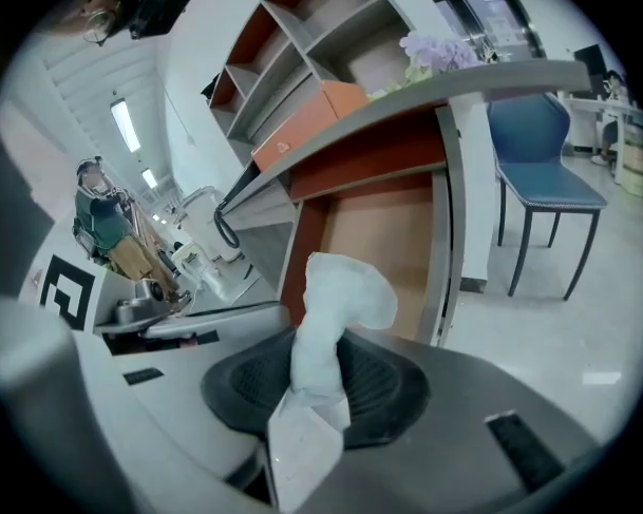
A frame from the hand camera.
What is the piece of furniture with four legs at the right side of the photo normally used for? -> Sitting on.
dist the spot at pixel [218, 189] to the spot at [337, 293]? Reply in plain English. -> The spot at [337, 293] lies at a distance from the spot at pixel [218, 189] of about 218.7 cm.
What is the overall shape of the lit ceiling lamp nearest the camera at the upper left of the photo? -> A long, narrow rectangle.
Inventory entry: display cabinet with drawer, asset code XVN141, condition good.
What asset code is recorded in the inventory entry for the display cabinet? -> XVN141
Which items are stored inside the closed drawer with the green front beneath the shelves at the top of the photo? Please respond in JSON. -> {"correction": "The drawer front beneath the shelves is orange, not green, and the contents of a closed drawer cannot be seen."}
